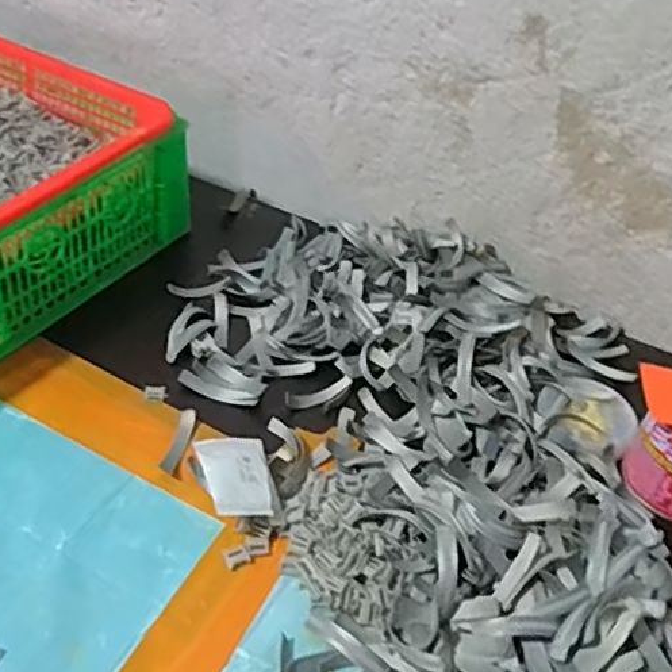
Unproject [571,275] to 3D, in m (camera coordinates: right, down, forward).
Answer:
(0.184, -0.048, 0.600)

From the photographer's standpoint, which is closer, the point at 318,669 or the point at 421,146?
the point at 318,669

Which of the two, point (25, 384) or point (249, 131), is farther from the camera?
point (249, 131)

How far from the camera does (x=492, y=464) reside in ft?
1.571

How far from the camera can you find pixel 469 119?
56.9 cm

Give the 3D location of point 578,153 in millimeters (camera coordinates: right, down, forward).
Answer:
(173, -130, 547)

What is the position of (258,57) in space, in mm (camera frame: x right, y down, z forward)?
(-63, -227, 624)

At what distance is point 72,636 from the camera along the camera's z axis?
0.376 metres

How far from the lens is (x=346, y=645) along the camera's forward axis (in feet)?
1.273

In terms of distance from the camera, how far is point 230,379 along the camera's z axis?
0.512 m

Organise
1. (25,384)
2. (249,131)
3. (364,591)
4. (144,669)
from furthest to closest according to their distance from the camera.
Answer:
(249,131)
(25,384)
(364,591)
(144,669)

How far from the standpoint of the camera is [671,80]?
49.5cm

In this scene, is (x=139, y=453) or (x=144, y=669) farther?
(x=139, y=453)

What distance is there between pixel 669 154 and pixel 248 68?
33.6 cm

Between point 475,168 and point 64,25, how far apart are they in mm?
402

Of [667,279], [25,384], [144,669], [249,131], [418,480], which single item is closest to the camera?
[144,669]

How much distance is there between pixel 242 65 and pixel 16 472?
37.5cm

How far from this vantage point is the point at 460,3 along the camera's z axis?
527 millimetres

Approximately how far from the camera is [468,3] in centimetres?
52.4

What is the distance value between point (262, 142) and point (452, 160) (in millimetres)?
172

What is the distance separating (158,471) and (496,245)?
1.064 ft

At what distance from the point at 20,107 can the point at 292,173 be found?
226mm

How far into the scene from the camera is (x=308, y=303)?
1.870 feet
